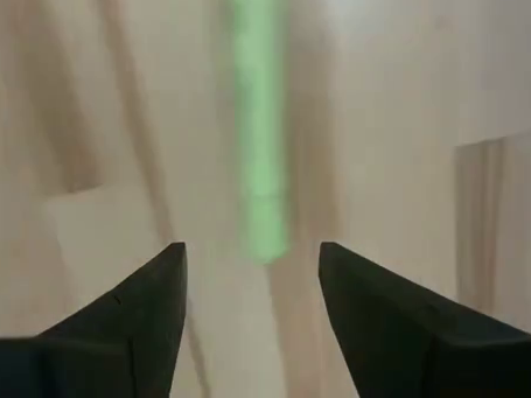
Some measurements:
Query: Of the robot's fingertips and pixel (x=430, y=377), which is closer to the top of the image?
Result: the robot's fingertips
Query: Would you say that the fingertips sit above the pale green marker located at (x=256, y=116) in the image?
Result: no
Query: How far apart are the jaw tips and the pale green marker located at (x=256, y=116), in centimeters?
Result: 6.6
